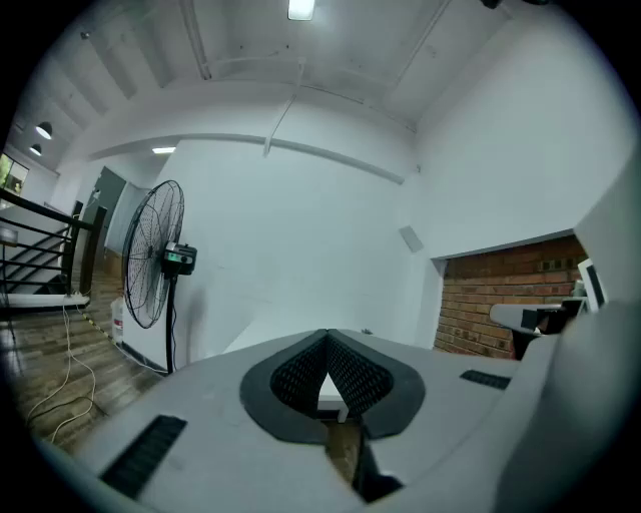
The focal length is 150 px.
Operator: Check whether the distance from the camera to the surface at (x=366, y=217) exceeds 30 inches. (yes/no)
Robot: yes
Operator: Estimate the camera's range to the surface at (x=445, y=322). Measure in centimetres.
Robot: 83 centimetres
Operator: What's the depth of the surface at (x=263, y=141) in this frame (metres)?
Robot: 1.00 metres
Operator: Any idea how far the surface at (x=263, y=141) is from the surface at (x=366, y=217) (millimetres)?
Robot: 1026 millimetres
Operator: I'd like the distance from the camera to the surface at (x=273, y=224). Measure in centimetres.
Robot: 96 centimetres
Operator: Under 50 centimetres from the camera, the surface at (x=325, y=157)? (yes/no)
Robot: no
